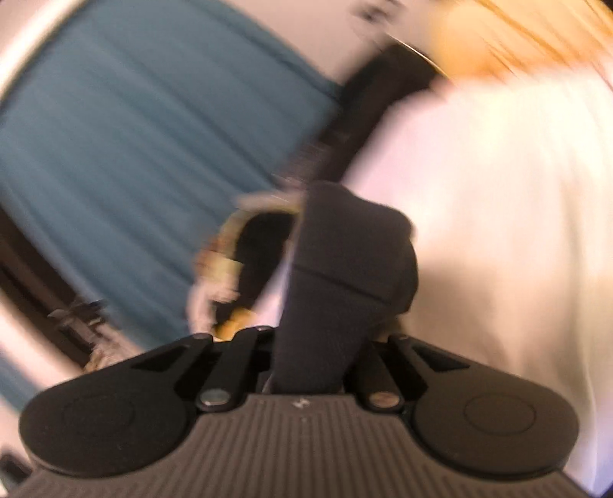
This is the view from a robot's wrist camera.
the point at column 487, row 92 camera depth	314 mm.
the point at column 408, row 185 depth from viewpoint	352 mm.
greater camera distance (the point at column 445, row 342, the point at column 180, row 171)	The point at column 180, row 171.
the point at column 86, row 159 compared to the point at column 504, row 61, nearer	The point at column 504, row 61.
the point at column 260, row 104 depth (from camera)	1407 mm.
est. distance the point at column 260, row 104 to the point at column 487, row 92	1324 mm.
